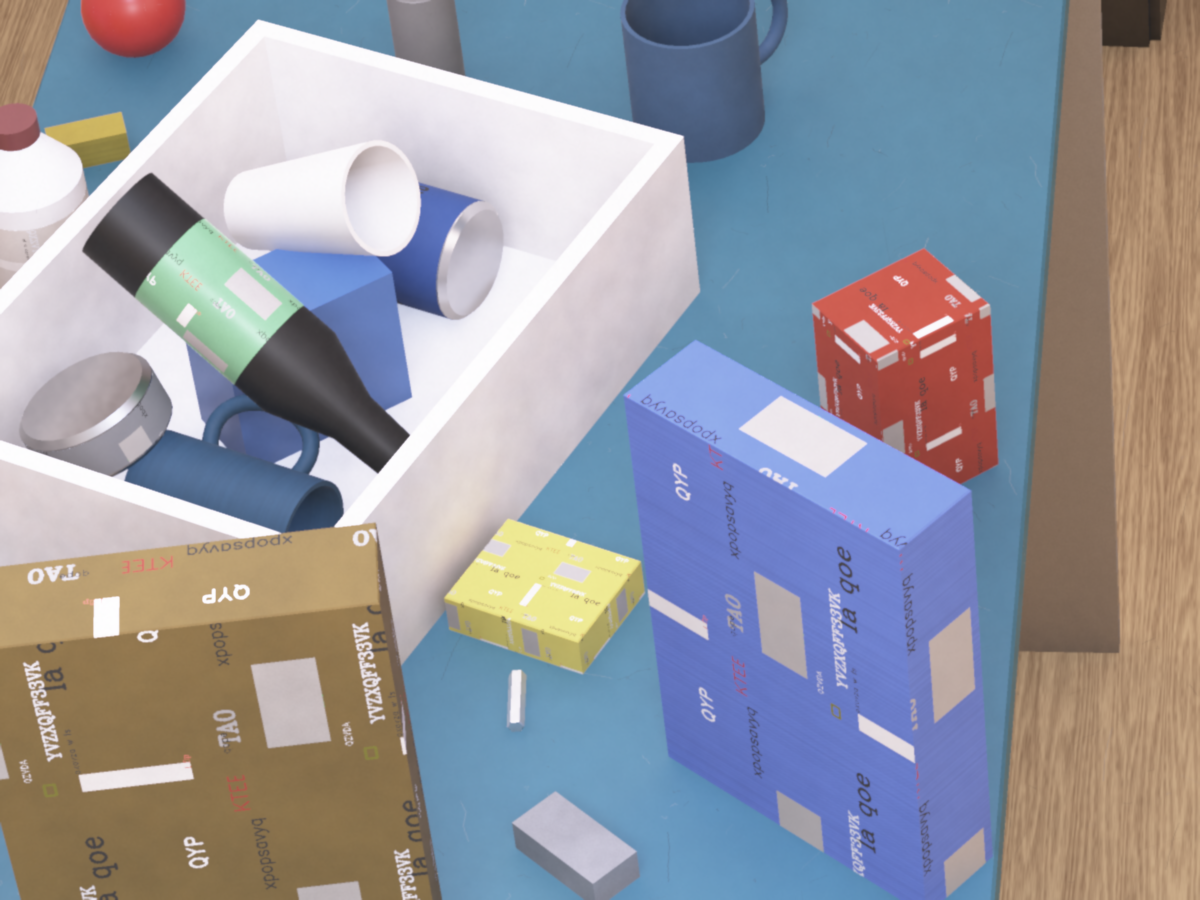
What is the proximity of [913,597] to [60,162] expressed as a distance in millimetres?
742

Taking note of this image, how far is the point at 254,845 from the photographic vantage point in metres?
2.33

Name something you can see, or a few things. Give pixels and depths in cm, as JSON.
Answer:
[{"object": "can", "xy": [98, 413], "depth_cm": 264.0}, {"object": "bottle", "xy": [239, 319], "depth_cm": 261.0}]

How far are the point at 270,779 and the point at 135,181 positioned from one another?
1.905 ft

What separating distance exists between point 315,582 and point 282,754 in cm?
10.1

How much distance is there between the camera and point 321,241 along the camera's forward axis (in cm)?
269.5

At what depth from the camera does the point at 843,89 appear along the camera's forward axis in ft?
9.71

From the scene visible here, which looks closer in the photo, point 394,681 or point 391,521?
point 394,681

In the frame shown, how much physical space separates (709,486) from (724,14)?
653 mm

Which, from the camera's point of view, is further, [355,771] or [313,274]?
[313,274]

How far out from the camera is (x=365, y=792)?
2.31 meters

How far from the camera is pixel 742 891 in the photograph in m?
2.46

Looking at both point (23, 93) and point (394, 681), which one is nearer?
point (394, 681)

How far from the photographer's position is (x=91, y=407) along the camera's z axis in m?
2.65

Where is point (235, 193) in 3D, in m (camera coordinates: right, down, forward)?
(-0.214, -0.151, 2.736)

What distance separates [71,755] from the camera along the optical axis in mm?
2284

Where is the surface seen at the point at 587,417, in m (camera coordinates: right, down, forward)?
(-0.007, -0.019, 2.734)

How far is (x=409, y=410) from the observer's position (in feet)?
9.07
